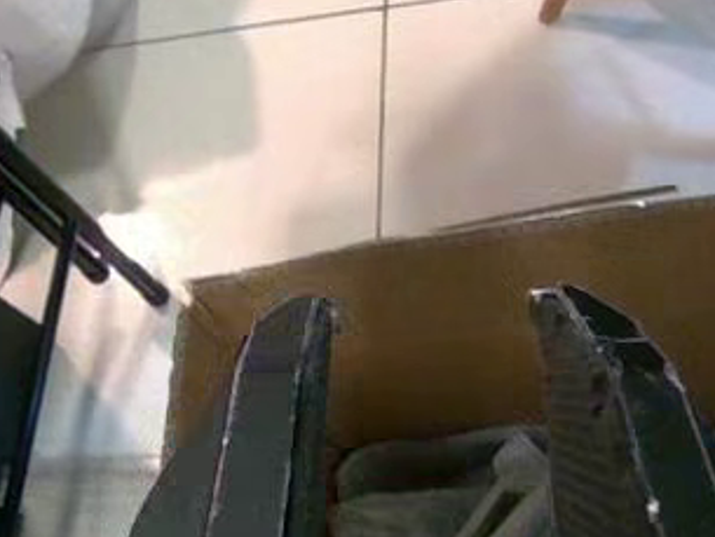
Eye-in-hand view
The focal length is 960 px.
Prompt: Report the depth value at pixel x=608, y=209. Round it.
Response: 0.42 meters

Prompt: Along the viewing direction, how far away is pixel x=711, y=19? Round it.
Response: 0.69 meters

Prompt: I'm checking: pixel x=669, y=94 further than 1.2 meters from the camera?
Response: No

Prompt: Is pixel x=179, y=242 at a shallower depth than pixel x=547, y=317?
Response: No

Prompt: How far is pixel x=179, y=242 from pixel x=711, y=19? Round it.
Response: 0.55 meters

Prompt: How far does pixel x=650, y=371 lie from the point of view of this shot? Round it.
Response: 0.09 meters

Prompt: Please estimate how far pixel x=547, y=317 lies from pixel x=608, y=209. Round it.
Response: 0.32 meters

